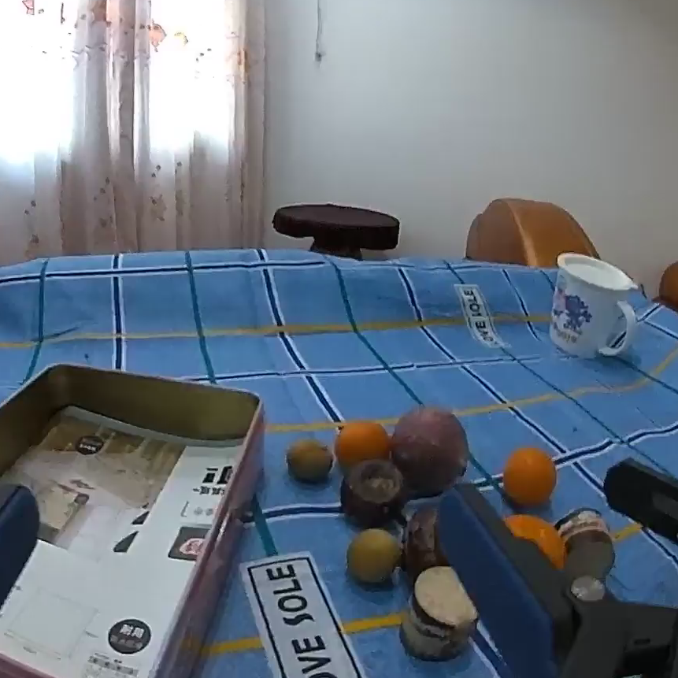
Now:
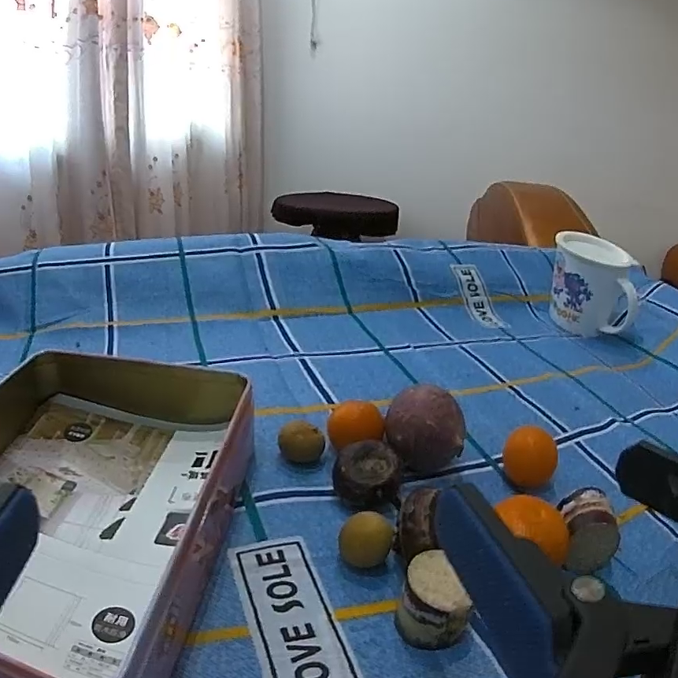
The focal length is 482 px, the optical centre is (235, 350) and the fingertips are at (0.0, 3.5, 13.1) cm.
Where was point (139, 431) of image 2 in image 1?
[150, 446]
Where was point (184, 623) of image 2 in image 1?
[199, 635]
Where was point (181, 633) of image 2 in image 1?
[196, 645]
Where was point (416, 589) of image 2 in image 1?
[422, 603]
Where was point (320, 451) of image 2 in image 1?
[328, 469]
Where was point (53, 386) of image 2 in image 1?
[65, 398]
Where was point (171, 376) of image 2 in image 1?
[181, 392]
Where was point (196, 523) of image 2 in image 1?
[214, 538]
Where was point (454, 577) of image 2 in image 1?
[460, 591]
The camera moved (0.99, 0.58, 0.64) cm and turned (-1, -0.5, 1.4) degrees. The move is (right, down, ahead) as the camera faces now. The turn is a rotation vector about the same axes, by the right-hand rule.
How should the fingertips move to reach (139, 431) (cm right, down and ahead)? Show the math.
Same point in image 1: (150, 446)
Lens distortion: small
With the camera's turn undone = (150, 446) rotated by (1, 0.5, -1.4) degrees = (157, 439)
Parallax in x = 157 − 139 = 18 px
Pixels from centre = 157 − 235 = -78 px
Depth = (focal length × move right − pixels from centre × move ahead) ÷ parallax = (482 × 0.99 − (-78) × 0.64) ÷ 18 = (477.18 − (-49.92)) ÷ 18 = 527.1 ÷ 18 = 29.3 cm
Right of the camera ≈ -6.0 cm
Down from the camera ≈ 5.1 cm
Offset = (right, down, depth) − fingertips = (-6.0, 5.1, 29.3) − (0.0, 3.5, 13.1) = (-6.0, 1.6, 16.2) cm
Would closing now pinch that exact spot? no
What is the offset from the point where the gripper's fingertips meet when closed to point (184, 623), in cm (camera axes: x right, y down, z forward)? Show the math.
Same point in image 1: (199, 635)
Lens distortion: too large to triangulate
Depth ≈ 16.7 cm
Right of the camera ≈ -2.0 cm
Down from the camera ≈ 10.7 cm
Offset = (right, down, depth) − fingertips = (-2.0, 10.7, 16.7) − (0.0, 3.5, 13.1) = (-2.0, 7.2, 3.6) cm
Would closing now pinch that exact spot? no
